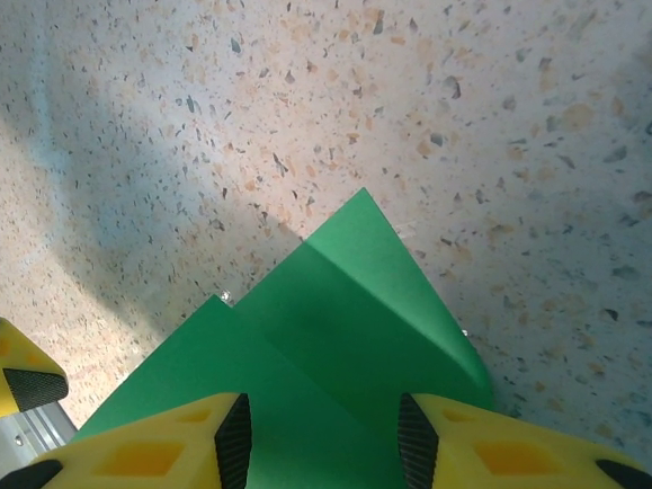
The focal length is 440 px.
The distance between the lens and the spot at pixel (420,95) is 9.2 cm.
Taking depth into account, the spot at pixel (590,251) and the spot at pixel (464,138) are 3.2 cm apart.
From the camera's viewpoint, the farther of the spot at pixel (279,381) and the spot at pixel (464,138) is the spot at pixel (279,381).
